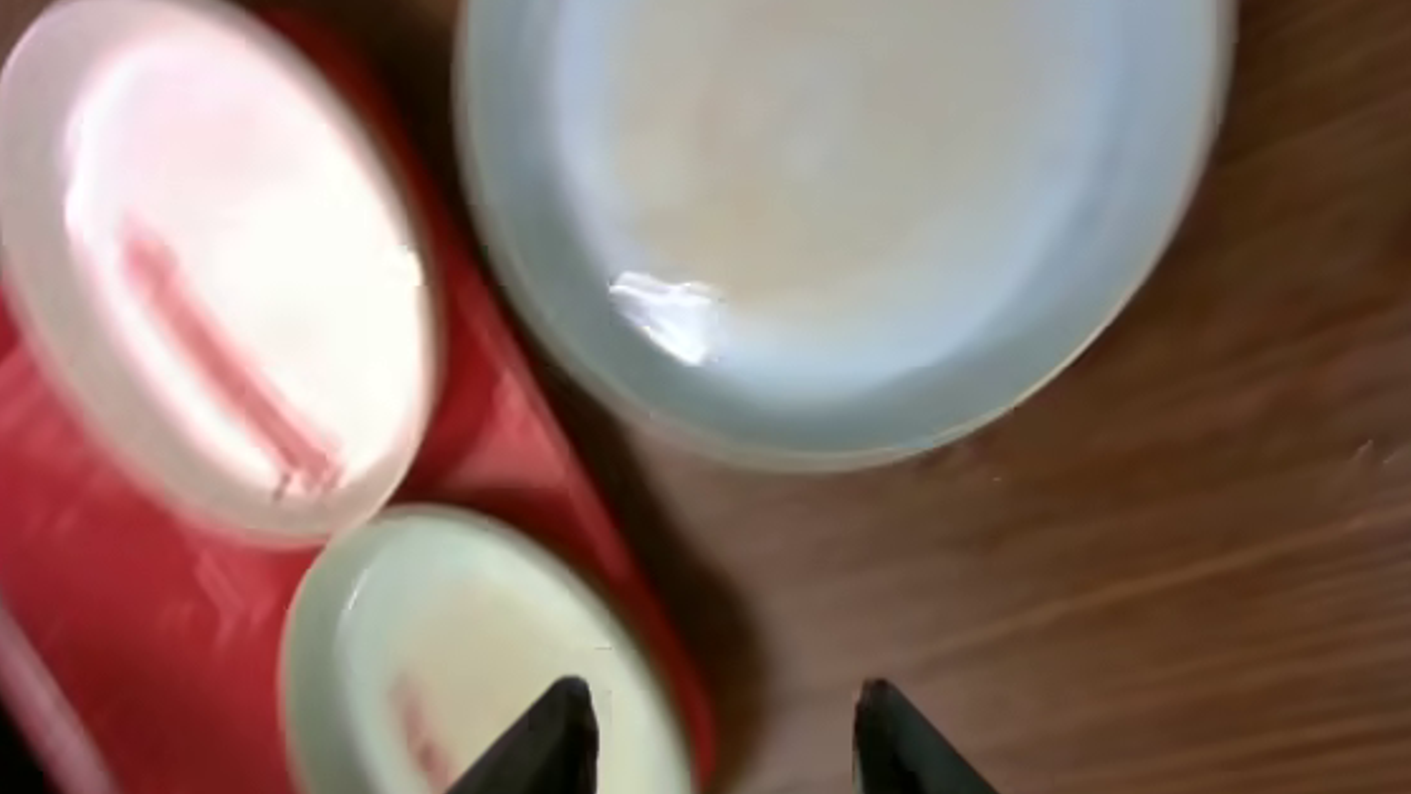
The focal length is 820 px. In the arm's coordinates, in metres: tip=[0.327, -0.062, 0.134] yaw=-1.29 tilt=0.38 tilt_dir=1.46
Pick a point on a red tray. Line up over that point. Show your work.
Red tray: at (142, 598)
Where the gripper would land: (899, 418)
Offset right in the image ≈ -0.344 m
Offset up in the image ≈ -0.130 m
Image right, in the arm's axes = (cos(yaw), sin(yaw)) = (cos(-1.29), sin(-1.29)) = (0.277, -0.961)
Image up, in the arm's axes = (-sin(yaw), cos(yaw)) = (0.961, 0.277)
Move = offset right · image right + offset up · image up = -0.344 · (0.277, -0.961) + (-0.130) · (0.961, 0.277) = (-0.220, 0.295) m
Goal = tip + move = (0.327, -0.062) + (-0.220, 0.295) = (0.107, 0.233) m
Distance to move = √((-0.220)² + 0.295²) = 0.368 m
Already lined up (within 0.02 m)? 0.368 ≥ 0.02, so no
